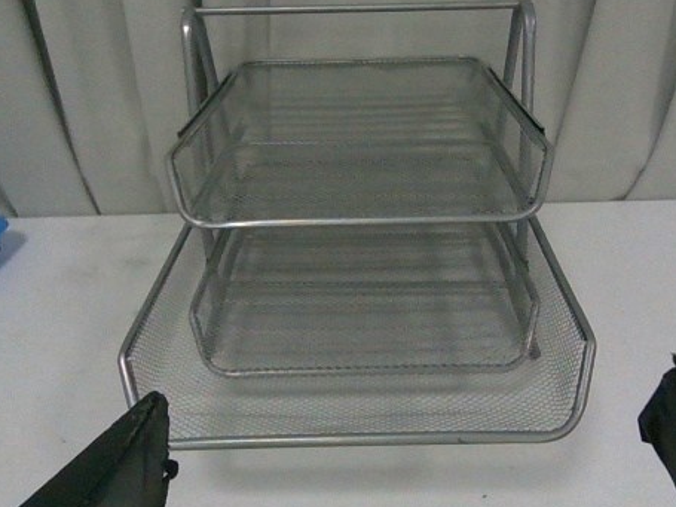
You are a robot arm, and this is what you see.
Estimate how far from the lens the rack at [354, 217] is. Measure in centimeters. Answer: 34.8 centimeters.
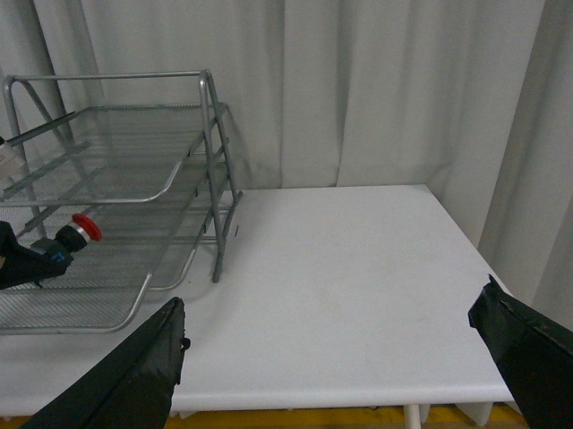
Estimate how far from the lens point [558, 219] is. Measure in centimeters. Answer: 61.8 centimeters.
